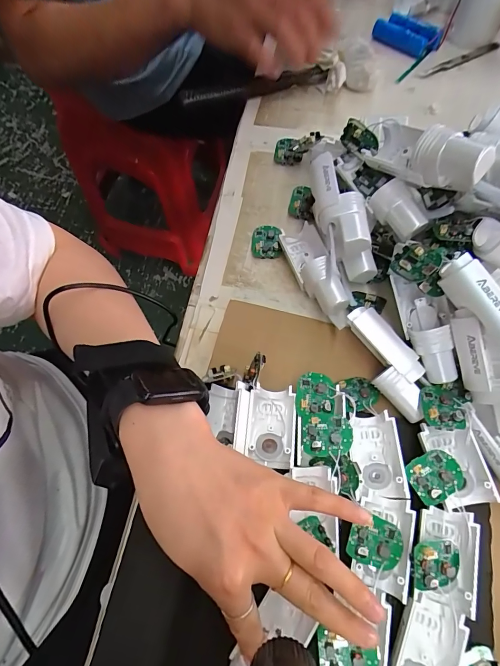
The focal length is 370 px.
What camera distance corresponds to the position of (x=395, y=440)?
260 millimetres

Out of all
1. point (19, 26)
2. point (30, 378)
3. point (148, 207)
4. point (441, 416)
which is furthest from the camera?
point (148, 207)

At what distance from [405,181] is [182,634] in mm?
350

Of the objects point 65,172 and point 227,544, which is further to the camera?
point 65,172

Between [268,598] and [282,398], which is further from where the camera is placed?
[282,398]

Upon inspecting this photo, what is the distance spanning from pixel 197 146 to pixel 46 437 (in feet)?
3.511

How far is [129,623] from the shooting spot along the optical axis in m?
0.242

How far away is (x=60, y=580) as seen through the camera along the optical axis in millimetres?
332

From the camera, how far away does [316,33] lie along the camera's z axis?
14.30 inches

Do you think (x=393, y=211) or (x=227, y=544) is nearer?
(x=227, y=544)

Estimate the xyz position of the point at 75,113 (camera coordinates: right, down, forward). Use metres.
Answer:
(-0.342, -0.429, 0.726)

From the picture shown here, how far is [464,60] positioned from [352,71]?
0.462 ft

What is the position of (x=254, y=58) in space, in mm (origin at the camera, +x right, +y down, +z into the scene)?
(4, -282, 381)

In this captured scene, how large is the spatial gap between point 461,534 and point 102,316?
0.295 m

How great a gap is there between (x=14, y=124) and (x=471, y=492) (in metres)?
1.804

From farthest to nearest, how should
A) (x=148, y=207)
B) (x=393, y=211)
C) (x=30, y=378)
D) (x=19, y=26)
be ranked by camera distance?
(x=148, y=207), (x=19, y=26), (x=30, y=378), (x=393, y=211)

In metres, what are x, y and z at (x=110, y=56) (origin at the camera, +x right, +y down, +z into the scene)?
(-0.193, -0.381, 0.511)

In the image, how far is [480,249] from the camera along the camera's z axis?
0.256m

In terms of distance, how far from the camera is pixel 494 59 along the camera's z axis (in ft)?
1.459

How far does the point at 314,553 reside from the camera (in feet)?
0.654

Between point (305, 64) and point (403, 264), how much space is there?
281mm

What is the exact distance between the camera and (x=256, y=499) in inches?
8.40

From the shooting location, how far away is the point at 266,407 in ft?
0.942
